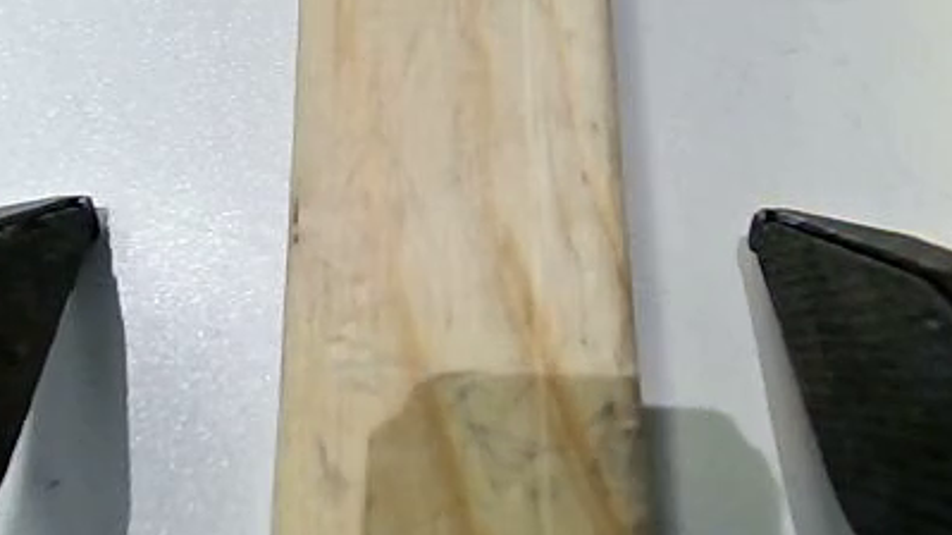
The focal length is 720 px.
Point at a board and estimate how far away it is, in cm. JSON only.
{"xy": [459, 500], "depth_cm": 6.9}
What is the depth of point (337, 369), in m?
0.073
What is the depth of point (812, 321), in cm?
7.7
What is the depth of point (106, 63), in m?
0.107
